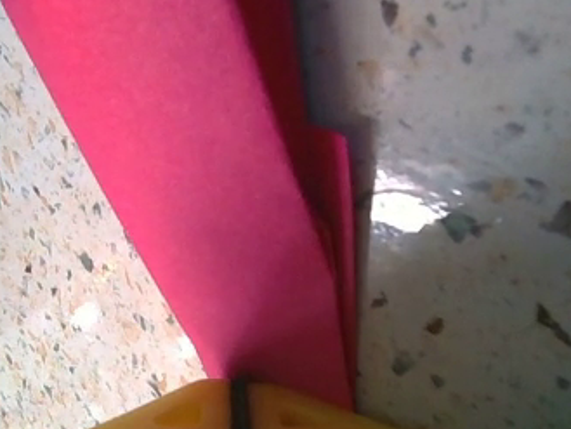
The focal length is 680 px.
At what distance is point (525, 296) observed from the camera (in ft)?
0.21

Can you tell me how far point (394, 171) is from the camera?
0.07m

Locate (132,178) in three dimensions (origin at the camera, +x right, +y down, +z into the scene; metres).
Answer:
(-0.020, -0.005, 0.090)

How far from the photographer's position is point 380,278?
0.07 m

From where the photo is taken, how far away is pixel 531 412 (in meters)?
0.07

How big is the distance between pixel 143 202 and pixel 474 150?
0.151 feet

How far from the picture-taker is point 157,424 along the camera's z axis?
2.98 inches

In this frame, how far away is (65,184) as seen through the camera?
113 millimetres

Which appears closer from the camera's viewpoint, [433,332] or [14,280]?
[433,332]

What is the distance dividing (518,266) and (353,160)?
0.063 ft

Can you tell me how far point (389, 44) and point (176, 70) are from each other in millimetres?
24

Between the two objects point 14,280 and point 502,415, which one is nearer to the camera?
point 502,415

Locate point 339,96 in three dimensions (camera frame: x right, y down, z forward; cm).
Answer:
(0.6, -1.2, 7.1)

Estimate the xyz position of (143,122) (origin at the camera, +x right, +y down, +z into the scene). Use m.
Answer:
(-0.018, -0.011, 0.082)

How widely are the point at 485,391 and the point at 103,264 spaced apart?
66 millimetres

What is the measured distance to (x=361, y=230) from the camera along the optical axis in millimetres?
74

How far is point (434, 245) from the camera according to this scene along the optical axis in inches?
2.71

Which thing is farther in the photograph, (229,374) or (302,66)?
(229,374)

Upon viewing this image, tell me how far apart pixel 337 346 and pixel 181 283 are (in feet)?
0.08

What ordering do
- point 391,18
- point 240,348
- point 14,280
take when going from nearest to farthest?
point 391,18, point 240,348, point 14,280

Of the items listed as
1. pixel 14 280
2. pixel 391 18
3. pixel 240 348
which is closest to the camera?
pixel 391 18

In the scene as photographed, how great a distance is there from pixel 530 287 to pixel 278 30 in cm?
3.5

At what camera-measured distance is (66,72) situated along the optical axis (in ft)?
0.28
